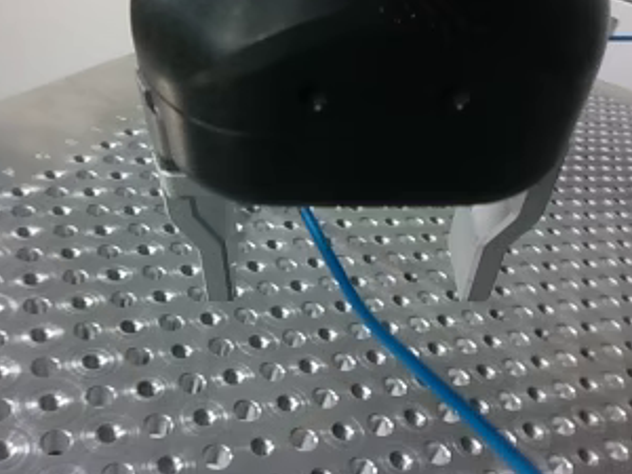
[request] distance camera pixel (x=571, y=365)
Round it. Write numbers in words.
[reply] Ten inches.
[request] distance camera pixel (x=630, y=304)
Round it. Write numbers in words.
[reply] Twelve inches.
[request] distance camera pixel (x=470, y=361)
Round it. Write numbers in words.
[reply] Ten inches.
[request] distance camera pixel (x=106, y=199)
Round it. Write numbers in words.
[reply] Eleven inches.
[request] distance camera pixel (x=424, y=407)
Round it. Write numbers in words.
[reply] Nine inches.
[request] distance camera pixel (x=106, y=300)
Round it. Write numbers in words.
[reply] Nine inches.
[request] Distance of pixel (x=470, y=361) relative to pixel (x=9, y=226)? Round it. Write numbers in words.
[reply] Seven inches.
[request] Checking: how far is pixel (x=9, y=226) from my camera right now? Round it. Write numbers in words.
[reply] Ten inches.
